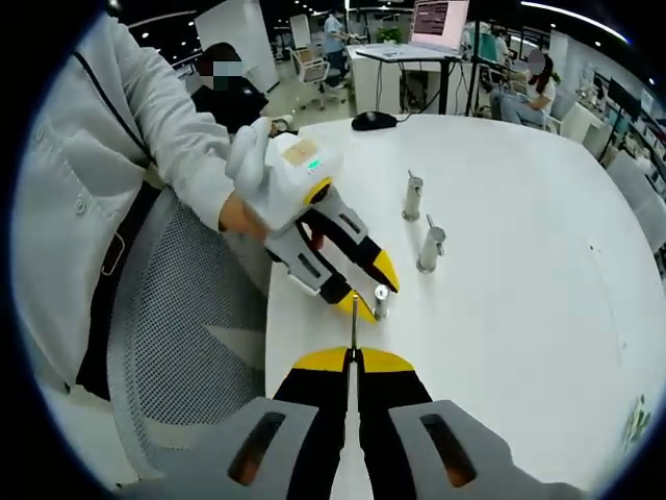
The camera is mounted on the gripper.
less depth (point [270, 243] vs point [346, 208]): point [270, 243]
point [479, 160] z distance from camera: 368 millimeters
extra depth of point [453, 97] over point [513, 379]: 1296 millimeters
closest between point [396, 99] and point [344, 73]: point [396, 99]
